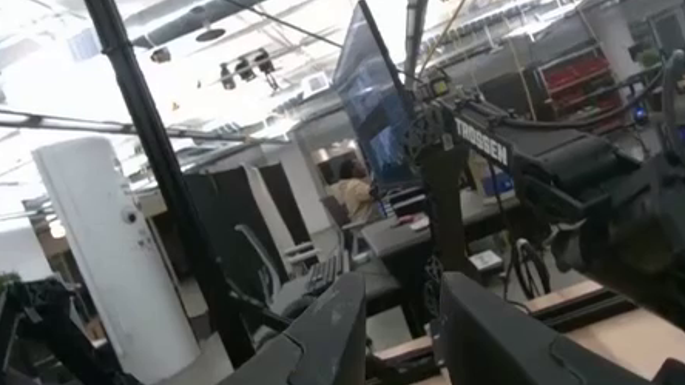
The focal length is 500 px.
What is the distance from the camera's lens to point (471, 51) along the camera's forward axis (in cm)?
505.7

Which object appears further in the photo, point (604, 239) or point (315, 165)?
point (315, 165)

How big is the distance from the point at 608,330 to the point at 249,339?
55.0cm

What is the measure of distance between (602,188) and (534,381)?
36.4 centimetres

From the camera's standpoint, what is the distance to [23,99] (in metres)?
4.196

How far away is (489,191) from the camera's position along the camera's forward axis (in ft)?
4.129

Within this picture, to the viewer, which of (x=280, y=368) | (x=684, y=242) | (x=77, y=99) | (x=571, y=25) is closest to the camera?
(x=280, y=368)

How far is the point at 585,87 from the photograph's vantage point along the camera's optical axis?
4885 mm

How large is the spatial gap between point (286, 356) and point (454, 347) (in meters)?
0.039

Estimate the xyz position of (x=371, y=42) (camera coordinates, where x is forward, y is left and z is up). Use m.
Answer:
(1.137, -0.065, 0.339)

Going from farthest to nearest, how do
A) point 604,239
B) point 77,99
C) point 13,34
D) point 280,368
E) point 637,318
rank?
point 77,99
point 13,34
point 637,318
point 604,239
point 280,368

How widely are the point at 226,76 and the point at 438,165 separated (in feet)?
16.231

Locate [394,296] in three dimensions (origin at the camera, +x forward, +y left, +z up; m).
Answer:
(1.187, -0.124, -0.249)

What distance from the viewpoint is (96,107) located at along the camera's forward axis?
4.543 m

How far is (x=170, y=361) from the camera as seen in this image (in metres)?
4.349

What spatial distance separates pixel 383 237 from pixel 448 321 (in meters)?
1.276

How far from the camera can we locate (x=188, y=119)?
512.2 centimetres

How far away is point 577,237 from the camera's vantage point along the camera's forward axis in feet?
1.265

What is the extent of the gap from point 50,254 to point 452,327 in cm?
576.5

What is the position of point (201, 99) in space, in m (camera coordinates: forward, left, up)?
(5.170, 1.439, 0.950)

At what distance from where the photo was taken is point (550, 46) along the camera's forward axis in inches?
194.27

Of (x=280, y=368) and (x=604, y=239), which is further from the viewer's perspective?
(x=604, y=239)

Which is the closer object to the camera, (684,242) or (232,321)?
(684,242)
